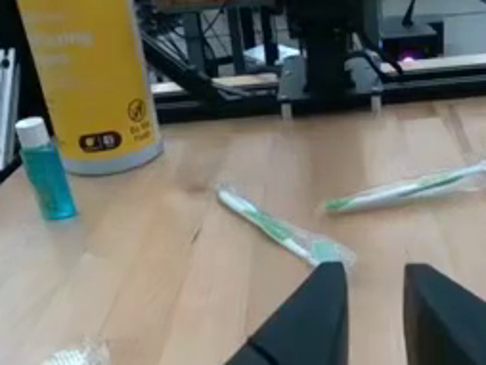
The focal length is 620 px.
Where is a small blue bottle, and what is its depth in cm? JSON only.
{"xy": [39, 150], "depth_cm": 52.1}
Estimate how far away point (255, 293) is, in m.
0.421
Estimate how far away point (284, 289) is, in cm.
42.0
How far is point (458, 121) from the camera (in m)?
0.684
